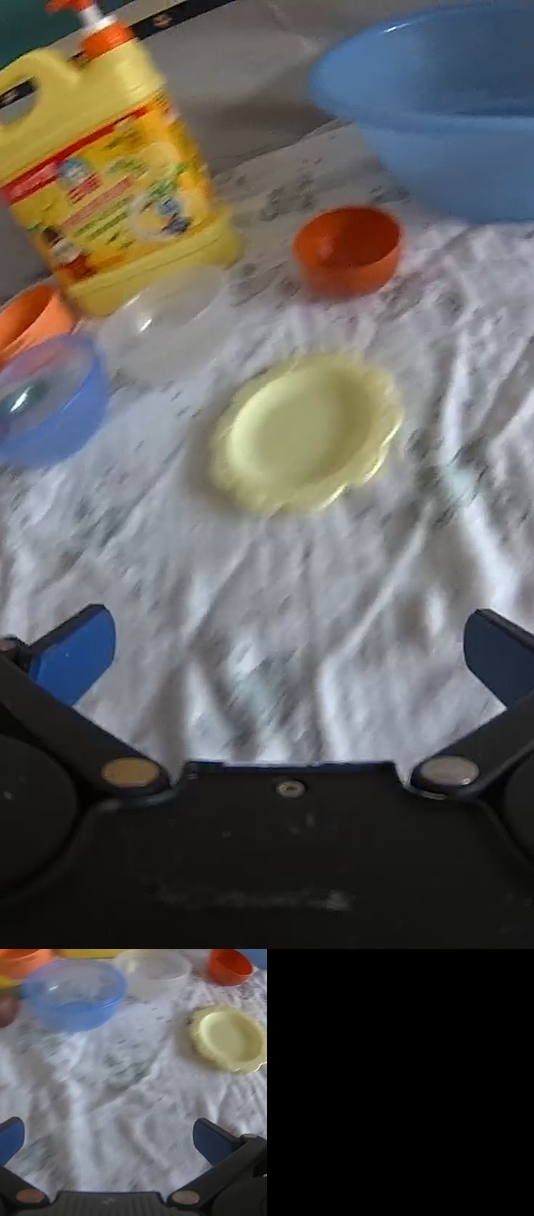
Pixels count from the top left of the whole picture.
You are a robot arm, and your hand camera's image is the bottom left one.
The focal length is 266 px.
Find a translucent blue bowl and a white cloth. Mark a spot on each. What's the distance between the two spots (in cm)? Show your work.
Translucent blue bowl: pixel (75, 994), depth: about 30.2 cm
White cloth: pixel (105, 1098), depth: about 23.3 cm
Difference across the image: about 11.4 cm
Depth difference = 30.2 - 23.3 = 6.9 cm
Total distance = sqrt(difference across the image^2 + depth difference^2) = sqrt(11.4^2 + 6.9^2) = 13.3 cm
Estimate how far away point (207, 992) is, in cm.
32.6
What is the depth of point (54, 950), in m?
0.396
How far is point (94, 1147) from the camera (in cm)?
20.3
